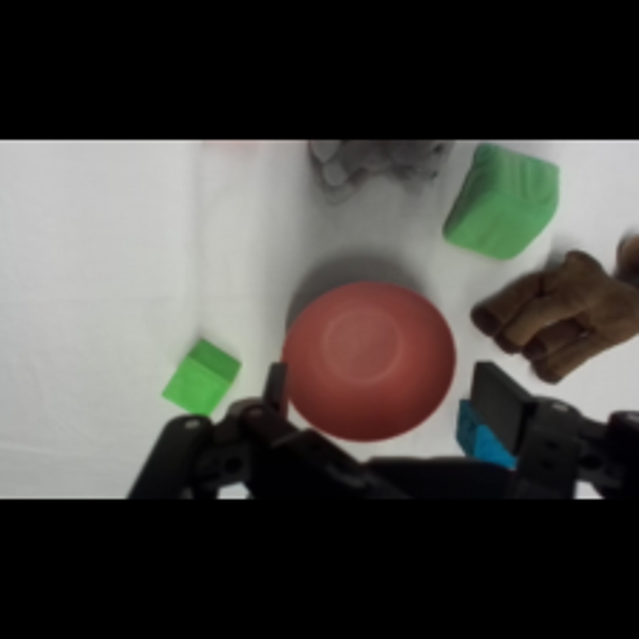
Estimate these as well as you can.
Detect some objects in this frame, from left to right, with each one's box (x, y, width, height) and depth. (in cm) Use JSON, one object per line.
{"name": "green block", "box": [163, 339, 79, 77], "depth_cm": 36.6}
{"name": "red bowl", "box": [282, 282, 174, 160], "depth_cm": 40.4}
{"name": "green block", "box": [445, 145, 114, 115], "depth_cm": 31.0}
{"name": "blue block", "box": [456, 402, 60, 69], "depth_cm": 37.6}
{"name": "brown stuffed animal", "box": [474, 251, 165, 131], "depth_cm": 35.1}

